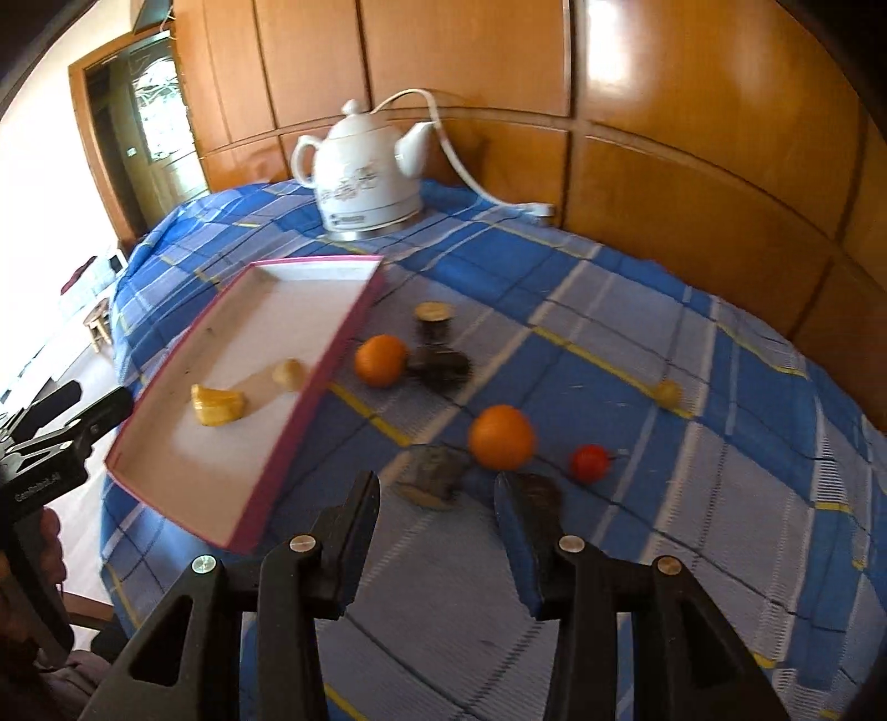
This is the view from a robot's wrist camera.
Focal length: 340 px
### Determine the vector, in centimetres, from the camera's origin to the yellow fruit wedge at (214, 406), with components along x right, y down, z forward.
(-17.5, 1.5, 22.7)

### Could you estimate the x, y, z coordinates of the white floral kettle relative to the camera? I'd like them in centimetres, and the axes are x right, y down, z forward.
(-9.0, -26.3, 36.5)

